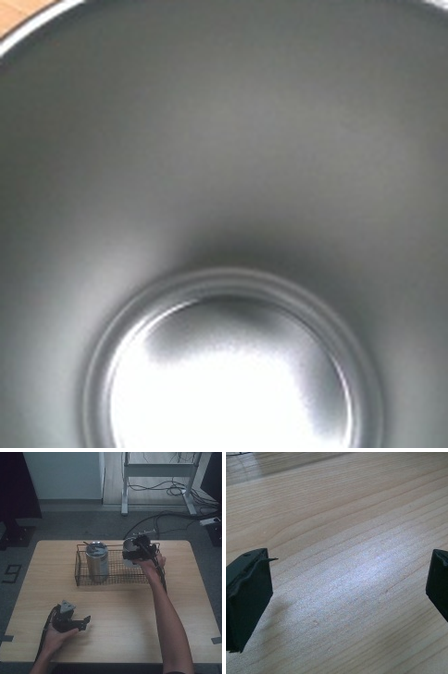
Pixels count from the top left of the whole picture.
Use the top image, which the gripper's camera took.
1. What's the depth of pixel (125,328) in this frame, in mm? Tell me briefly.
The z-distance from the camera to pixel (125,328) is 117 mm.
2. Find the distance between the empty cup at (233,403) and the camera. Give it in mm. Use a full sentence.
The z-distance from the camera to the empty cup at (233,403) is 113 mm.
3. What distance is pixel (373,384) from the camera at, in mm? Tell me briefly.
The picture puts pixel (373,384) at a depth of 109 mm.
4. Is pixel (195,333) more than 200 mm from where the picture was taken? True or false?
False
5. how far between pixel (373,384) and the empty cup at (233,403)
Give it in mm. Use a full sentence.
A straight line from pixel (373,384) to the empty cup at (233,403) would be 27 mm long.
